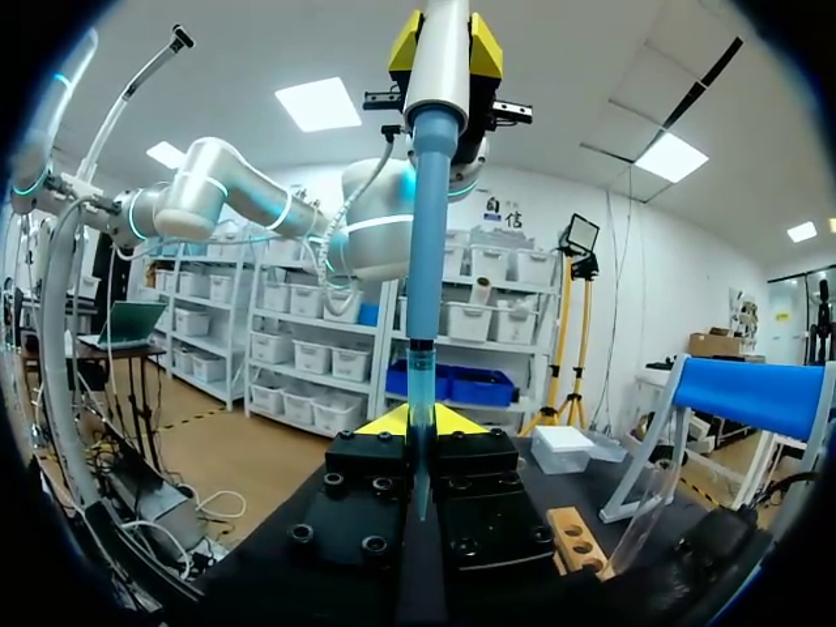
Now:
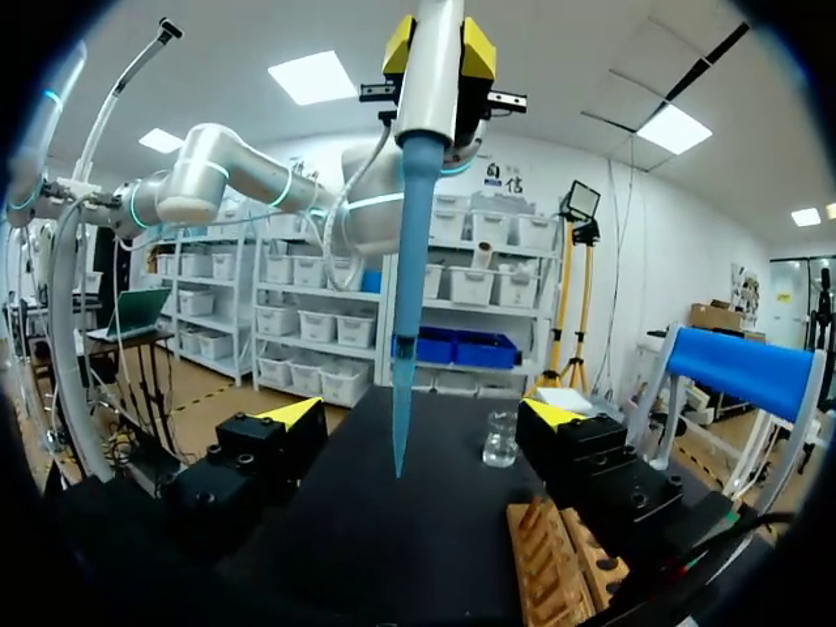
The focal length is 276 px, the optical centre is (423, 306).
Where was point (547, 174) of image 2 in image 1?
[547, 208]
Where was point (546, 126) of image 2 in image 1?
[546, 159]
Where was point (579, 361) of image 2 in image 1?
[577, 397]
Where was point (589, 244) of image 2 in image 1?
[588, 279]
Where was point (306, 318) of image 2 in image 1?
[301, 347]
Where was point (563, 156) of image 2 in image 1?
[562, 190]
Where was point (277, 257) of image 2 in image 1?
[275, 285]
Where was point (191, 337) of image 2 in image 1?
[184, 357]
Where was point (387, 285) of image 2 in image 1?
[384, 316]
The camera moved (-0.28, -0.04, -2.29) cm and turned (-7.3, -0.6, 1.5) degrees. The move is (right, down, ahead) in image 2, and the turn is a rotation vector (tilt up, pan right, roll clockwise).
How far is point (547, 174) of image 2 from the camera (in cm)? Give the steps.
In image 1: (547, 208)
Lens distortion: too large to triangulate
Estimated depth: about 221.5 cm
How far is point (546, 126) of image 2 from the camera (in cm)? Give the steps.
In image 1: (546, 159)
Lens distortion: too large to triangulate
Estimated depth: about 194.4 cm
